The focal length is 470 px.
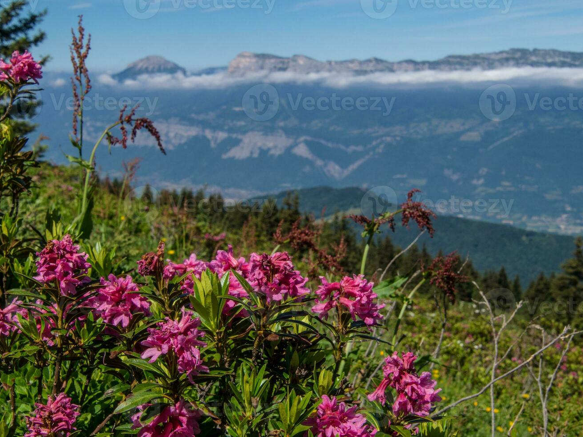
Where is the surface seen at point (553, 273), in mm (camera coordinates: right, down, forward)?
(38287, 8049, 68981)

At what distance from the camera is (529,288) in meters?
69.9

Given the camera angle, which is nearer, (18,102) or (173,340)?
(173,340)

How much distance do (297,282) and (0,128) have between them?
2.39 meters

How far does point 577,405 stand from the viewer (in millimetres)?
5947

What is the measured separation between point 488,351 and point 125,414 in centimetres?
767

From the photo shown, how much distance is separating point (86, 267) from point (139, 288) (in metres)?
0.21

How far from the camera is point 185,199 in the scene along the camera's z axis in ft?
28.8

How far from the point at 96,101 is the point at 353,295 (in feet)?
61.7

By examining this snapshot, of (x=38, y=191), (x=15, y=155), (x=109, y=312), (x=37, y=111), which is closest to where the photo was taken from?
(x=109, y=312)

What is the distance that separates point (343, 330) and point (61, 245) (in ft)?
3.50

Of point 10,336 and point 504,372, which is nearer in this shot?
point 10,336

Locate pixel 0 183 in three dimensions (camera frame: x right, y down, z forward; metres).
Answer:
(-1.68, -0.20, 2.73)

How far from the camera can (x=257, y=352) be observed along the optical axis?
1727 mm

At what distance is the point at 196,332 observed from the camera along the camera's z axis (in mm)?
1433

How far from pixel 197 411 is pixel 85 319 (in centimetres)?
59

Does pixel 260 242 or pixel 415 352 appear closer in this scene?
pixel 415 352

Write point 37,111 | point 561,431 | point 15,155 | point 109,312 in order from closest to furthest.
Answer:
point 109,312 < point 15,155 < point 561,431 < point 37,111

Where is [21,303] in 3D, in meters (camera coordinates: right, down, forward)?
(-0.98, 0.31, 1.72)

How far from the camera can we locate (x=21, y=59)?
2.79m

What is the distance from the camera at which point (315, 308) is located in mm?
1786

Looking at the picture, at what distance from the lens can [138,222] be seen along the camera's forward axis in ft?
28.2

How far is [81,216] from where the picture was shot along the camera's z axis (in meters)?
3.49
